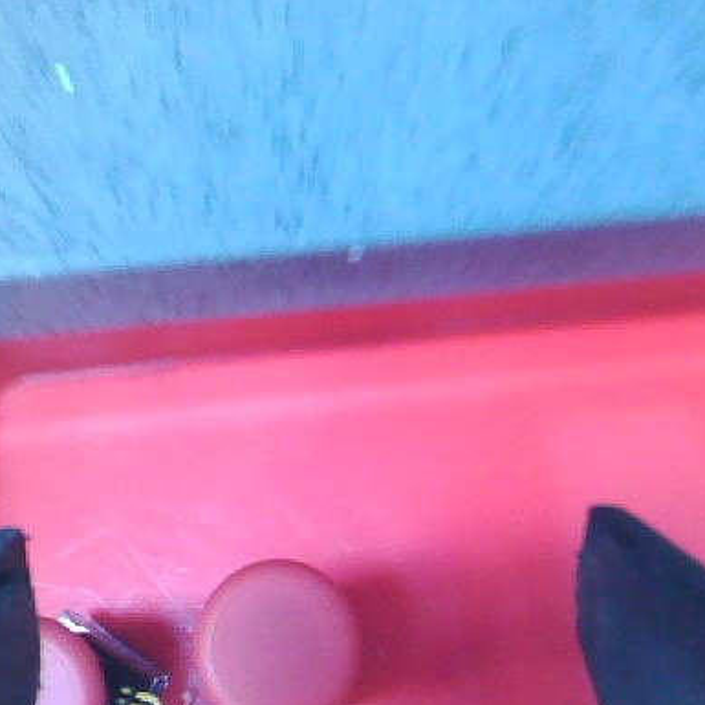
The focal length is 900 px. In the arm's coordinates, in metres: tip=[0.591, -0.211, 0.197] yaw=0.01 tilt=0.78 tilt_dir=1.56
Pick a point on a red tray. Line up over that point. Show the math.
Red tray: at (451, 420)
Spot straight below the gripper: (311, 655)
Offset right in the image ≈ 0.049 m
Offset up in the image ≈ 0.080 m
Image right, in the arm's axes = (cos(yaw), sin(yaw)) = (cos(0.01), sin(0.01)) = (1.000, 0.010)
Image up, in the arm's axes = (-sin(yaw), cos(yaw)) = (-0.010, 1.000)
Move = offset right × image right + offset up × image up = 0.049 × (1.000, 0.010) + 0.080 × (-0.010, 1.000) = (0.048, 0.080) m
Target = tip + move = (0.591, -0.211) + (0.048, 0.080) = (0.639, -0.131) m
Distance to move = √(0.048² + 0.080²) = 0.093 m
Already lined up (within 0.02 m)? 0.093 ≥ 0.02, so no
